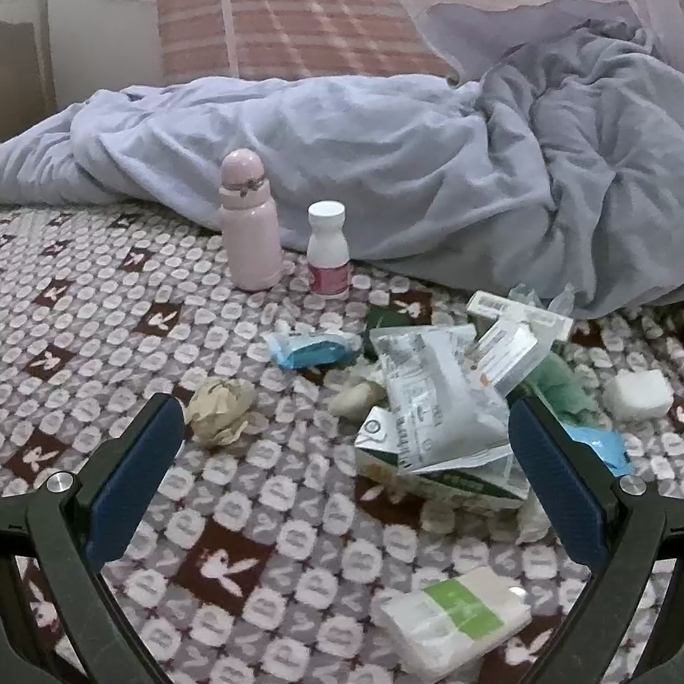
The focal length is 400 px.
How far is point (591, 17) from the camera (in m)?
0.396
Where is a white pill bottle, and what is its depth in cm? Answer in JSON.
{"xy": [328, 248], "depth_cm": 43.6}
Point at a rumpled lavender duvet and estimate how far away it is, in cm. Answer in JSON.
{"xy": [416, 160], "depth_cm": 42.3}
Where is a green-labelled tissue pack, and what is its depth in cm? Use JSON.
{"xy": [451, 622], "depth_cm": 15.2}
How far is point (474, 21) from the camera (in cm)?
43.3
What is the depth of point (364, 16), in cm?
121.9
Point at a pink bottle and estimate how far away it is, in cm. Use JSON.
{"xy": [250, 222], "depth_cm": 42.9}
